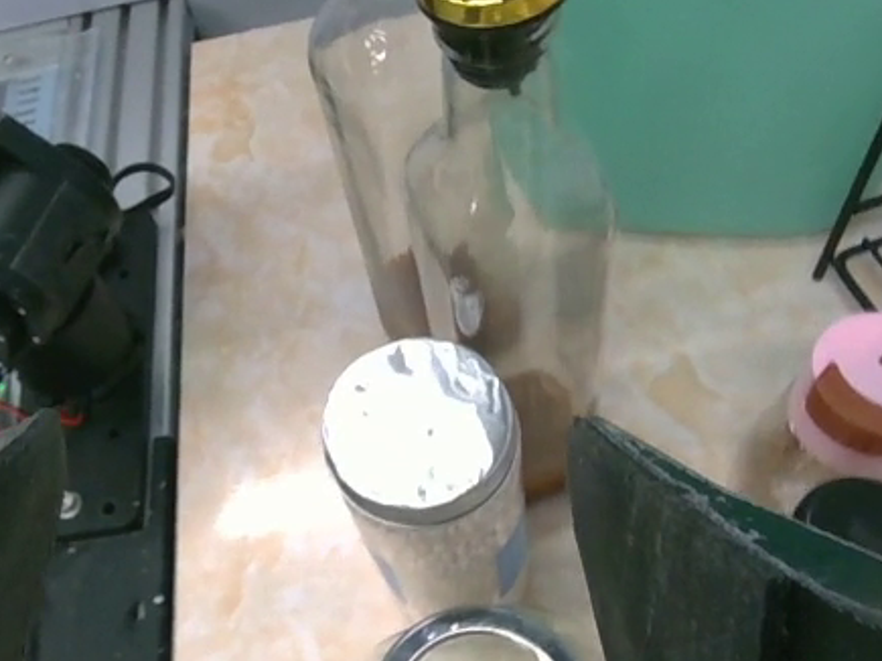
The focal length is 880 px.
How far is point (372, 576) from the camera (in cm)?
38.5
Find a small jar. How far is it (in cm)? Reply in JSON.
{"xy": [870, 408], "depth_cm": 27.7}
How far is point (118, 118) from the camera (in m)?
0.58
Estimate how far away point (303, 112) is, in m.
0.55
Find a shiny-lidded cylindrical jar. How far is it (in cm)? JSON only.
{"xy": [422, 432], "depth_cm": 25.3}
